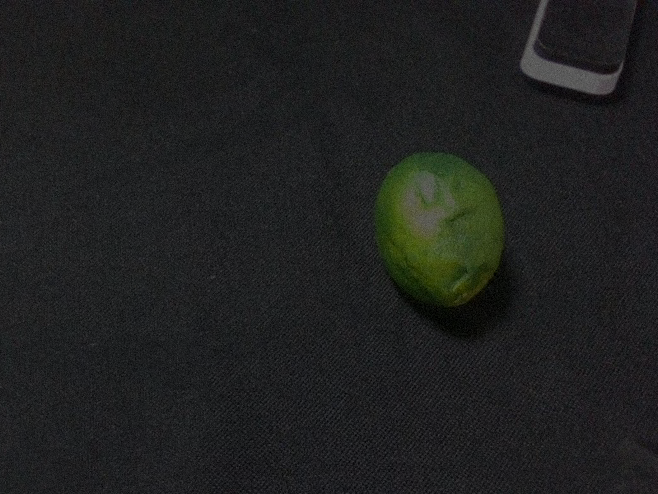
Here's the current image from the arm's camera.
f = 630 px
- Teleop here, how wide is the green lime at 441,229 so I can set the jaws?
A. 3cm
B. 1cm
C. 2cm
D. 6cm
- D.
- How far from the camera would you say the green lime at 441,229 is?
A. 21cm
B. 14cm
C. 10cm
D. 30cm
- D.
